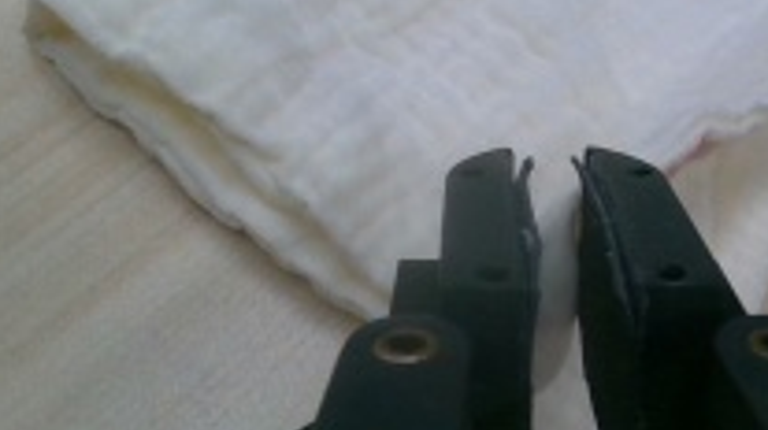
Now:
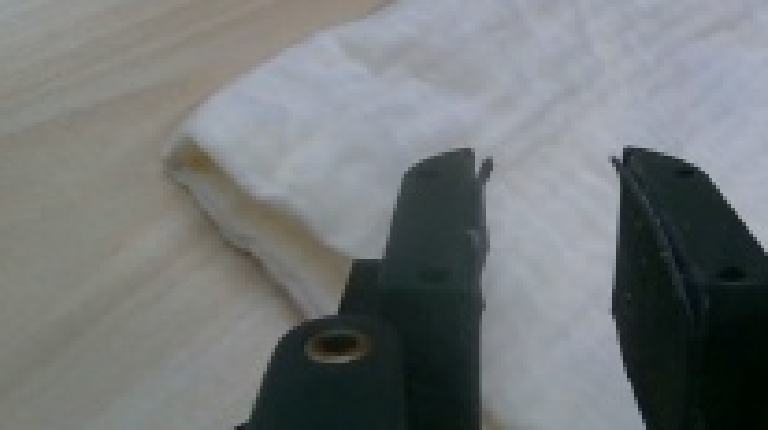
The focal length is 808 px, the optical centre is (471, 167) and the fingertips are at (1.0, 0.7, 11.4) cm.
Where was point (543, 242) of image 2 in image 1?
[442, 96]
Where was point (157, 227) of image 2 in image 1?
[17, 102]
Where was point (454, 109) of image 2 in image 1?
out of view
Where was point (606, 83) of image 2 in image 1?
out of view
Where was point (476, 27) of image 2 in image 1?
out of view
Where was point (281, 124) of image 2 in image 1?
out of view
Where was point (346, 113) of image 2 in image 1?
out of view
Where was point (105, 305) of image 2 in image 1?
out of view
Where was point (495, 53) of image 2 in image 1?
out of view
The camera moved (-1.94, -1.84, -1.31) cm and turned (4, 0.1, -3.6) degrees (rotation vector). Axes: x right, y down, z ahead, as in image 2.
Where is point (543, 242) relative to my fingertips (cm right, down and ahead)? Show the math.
In image 1: (442, 96)
Lens distortion: small
Without the rotation = (442, 96) rotated by (-4, -0.1, 3.6) degrees = (443, 151)
Parallax in x = 443 - 543 = -100 px
Pixels from centre = 443 - 471 = -28 px
Depth = (focal length * move right - pixels from centre * move ahead) / parallax = (808 * (-1.94) - (-28) * (-1.31)) / (-100) = (-1567.52 - 36.68) / (-100) = -1604.2 / (-100) = 16.0 cm
Right of the camera = (x - centre x) * depth / focal length = (543 - 471) * 16.0 / 808 = 1.4 cm
Down from the camera = (y - centre y) * depth / focal length = (242 - 167) * 16.0 / 808 = 1.5 cm
From the fingertips = (right, down, depth) - fingertips = (1.4, 1.5, 16.0) - (1.0, 0.7, 11.4) = (0.4, 0.8, 4.6) cm
Would the fingertips close on that exact spot? no
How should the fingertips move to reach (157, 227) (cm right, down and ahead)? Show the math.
In image 1: (17, 102)
Lens distortion: small
Without the rotation = (17, 102) rotated by (-4, -0.1, 3.6) degrees = (20, 130)
Parallax in x = 20 - 157 = -137 px
Pixels from centre = 20 - 471 = -451 px
Depth = (focal length * move right - pixels from centre * move ahead) / parallax = (808 * (-1.94) - (-451) * (-1.31)) / (-137) = (-1567.52 - 590.81) / (-137) = -2158.33 / (-137) = 15.8 cm
Right of the camera = (x - centre x) * depth / focal length = (157 - 471) * 15.8 / 808 = -6.1 cm
Down from the camera = (y - centre y) * depth / focal length = (227 - 167) * 15.8 / 808 = 1.2 cm
From the fingertips = (right, down, depth) - fingertips = (-6.1, 1.2, 15.8) - (1.0, 0.7, 11.4) = (-7.1, 0.5, 4.4) cm
Would the fingertips close on that exact spot? no
